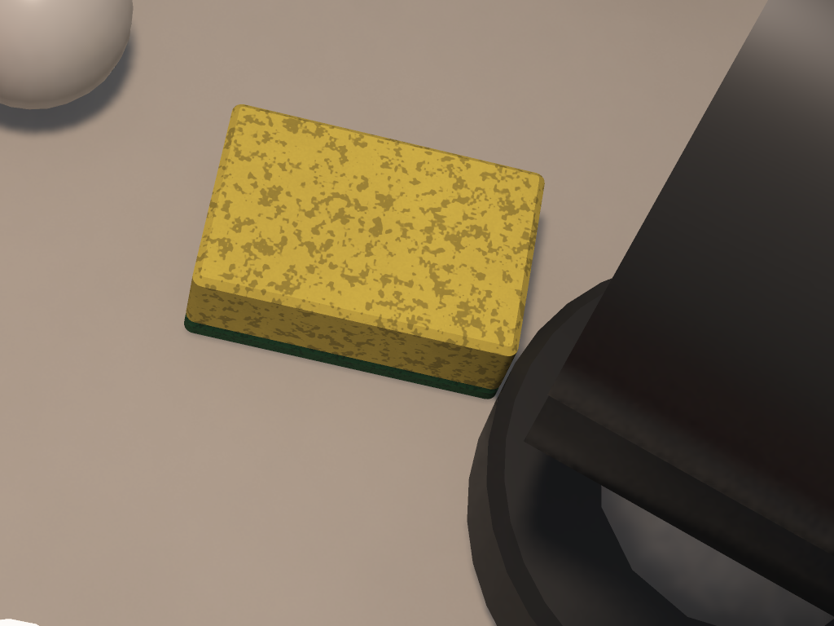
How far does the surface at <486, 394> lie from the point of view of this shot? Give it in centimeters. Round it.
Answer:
about 63 cm
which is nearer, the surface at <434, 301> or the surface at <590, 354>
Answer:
the surface at <590, 354>
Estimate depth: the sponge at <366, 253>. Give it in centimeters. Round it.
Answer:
about 61 cm
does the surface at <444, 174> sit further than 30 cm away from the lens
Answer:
yes
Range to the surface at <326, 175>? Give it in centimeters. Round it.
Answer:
about 62 cm
